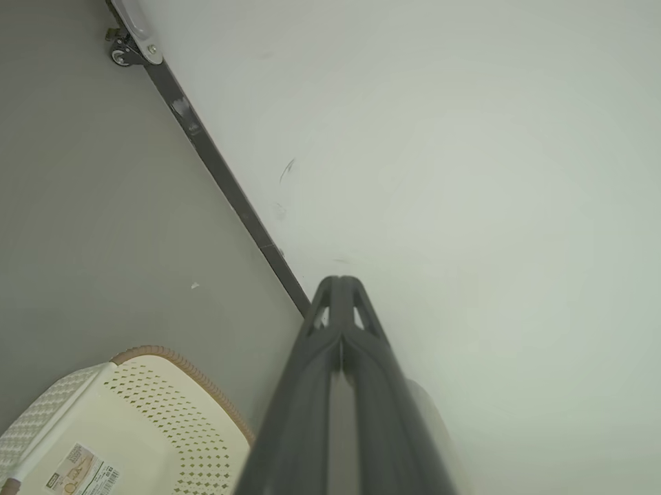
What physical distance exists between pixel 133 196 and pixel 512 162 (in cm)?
68.7

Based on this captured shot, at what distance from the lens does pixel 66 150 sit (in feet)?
1.60

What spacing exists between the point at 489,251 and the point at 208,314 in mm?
611

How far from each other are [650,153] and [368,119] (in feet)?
1.68

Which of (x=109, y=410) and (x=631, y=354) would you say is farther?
(x=631, y=354)

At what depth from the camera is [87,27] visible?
21.97 inches

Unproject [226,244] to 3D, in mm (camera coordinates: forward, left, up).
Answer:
(755, 229, 4)

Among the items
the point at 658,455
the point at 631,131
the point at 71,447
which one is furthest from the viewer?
the point at 658,455

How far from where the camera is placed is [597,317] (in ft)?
2.52

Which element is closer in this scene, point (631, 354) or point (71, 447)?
point (71, 447)

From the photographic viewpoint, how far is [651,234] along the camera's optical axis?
0.63m

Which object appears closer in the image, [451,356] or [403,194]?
[403,194]

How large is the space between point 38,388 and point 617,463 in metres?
1.64

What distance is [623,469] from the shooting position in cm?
110.7

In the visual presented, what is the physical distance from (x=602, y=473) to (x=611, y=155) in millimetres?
1269

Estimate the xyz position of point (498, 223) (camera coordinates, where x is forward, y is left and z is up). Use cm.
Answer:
(69.7, -35.9, 4.8)

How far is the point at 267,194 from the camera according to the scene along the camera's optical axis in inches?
30.27

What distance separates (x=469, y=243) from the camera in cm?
73.8

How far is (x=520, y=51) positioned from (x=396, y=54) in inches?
7.91

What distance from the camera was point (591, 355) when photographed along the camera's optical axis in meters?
0.84

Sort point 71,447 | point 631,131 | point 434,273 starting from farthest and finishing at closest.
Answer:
point 434,273 → point 631,131 → point 71,447

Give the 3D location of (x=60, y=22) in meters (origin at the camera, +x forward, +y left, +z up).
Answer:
(0.516, 0.429, 0.359)

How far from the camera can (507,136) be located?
596mm
